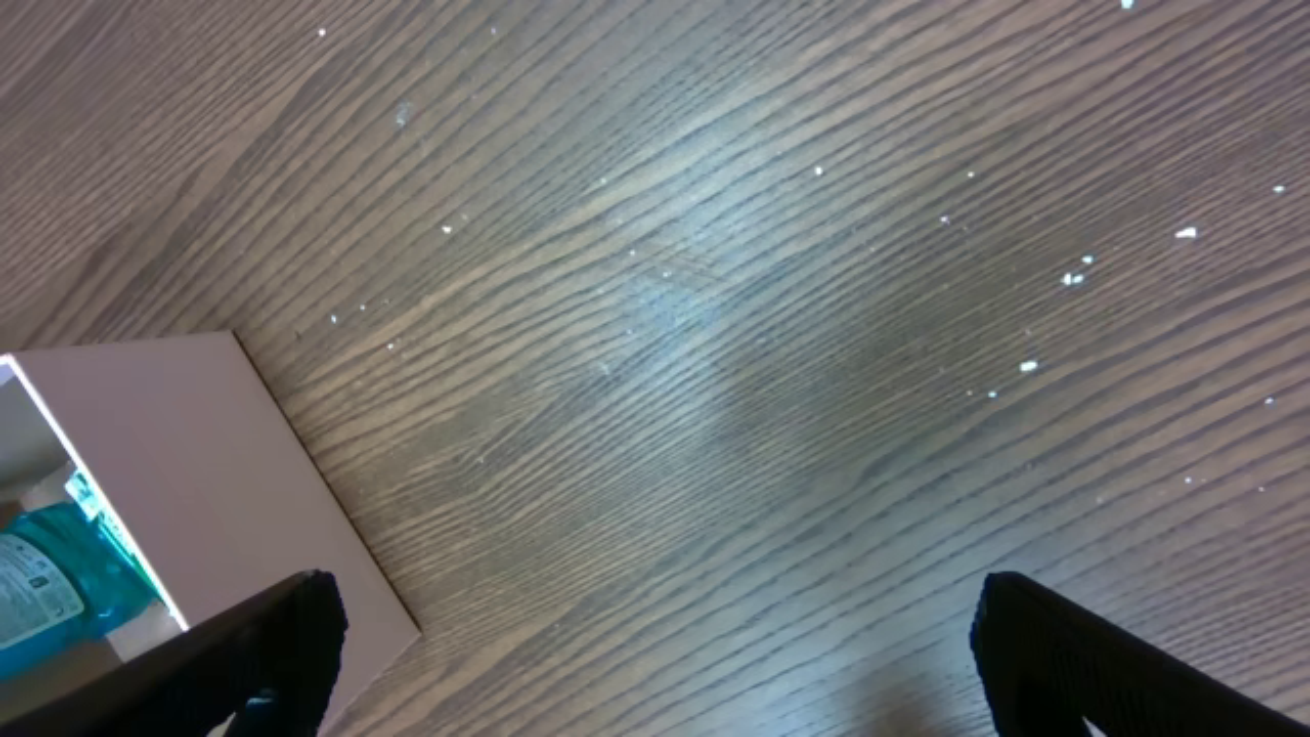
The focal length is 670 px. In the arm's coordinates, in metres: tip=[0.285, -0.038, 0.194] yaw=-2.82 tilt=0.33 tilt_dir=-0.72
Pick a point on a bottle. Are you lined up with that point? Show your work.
Bottle: pixel (62, 574)
Going straight down, the gripper lands at: (731, 380)
Offset right in the picture ≈ -0.328 m
Offset up in the picture ≈ -0.103 m
Picture right, in the arm's axes = (cos(yaw), sin(yaw)) = (cos(-2.82), sin(-2.82)) = (-0.949, -0.316)
Picture up, in the arm's axes = (-sin(yaw), cos(yaw)) = (0.316, -0.949)
Move = offset right × picture right + offset up × picture up = -0.328 × (-0.949, -0.316) + (-0.103) × (0.316, -0.949) = (0.279, 0.201) m
New position = tip + move = (0.285, -0.038) + (0.279, 0.201) = (0.564, 0.163) m
Distance to move = √(0.279² + 0.201²) = 0.344 m
Lined up (within 0.02 m)? 0.344 ≥ 0.02, so no
